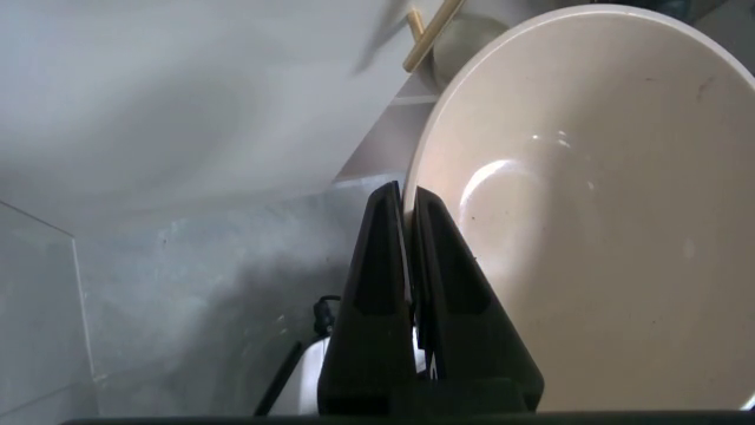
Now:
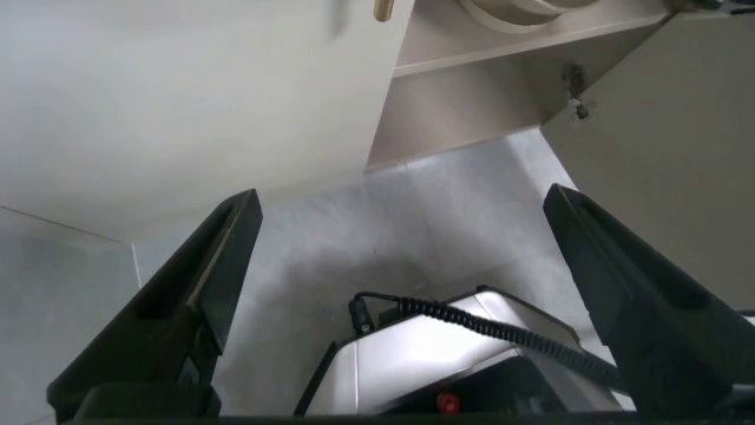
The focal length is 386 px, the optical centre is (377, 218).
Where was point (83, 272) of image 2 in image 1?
[29, 264]
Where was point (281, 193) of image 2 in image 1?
[249, 197]
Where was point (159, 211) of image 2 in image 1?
[127, 206]
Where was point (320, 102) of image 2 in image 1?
[321, 121]
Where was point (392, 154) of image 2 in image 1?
[351, 169]
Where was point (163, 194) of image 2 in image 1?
[141, 189]
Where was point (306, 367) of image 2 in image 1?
[255, 370]
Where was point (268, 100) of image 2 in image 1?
[281, 116]
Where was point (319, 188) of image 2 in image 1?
[283, 195]
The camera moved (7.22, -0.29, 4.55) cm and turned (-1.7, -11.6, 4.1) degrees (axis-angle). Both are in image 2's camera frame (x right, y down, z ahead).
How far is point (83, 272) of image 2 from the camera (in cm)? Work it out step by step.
In image 1: (29, 264)
Lens distortion: small
Without the rotation = (29, 264) rotated by (1.7, 11.6, -4.1) degrees = (154, 266)
Parallax in x = 154 − 83 = 71 px
Pixels from centre = 154 − 377 = -223 px
Depth = (focal length × move right − pixels from centre × move ahead) ÷ parallax = (386 × 7.22 − (-223) × 4.55) ÷ 71 = (2786.92 − (-1014.65)) ÷ 71 = 3801.57 ÷ 71 = 53.5 cm
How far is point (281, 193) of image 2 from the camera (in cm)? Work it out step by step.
In image 1: (249, 197)
Lens distortion: small
Without the rotation = (249, 197) rotated by (1.7, 11.6, -4.1) degrees = (330, 193)
Parallax in x = 330 − 281 = 49 px
Pixels from centre = 330 − 377 = -47 px
Depth = (focal length × move right − pixels from centre × move ahead) ÷ parallax = (386 × 7.22 − (-47) × 4.55) ÷ 49 = (2786.92 − (-213.85)) ÷ 49 = 3000.77 ÷ 49 = 61.2 cm
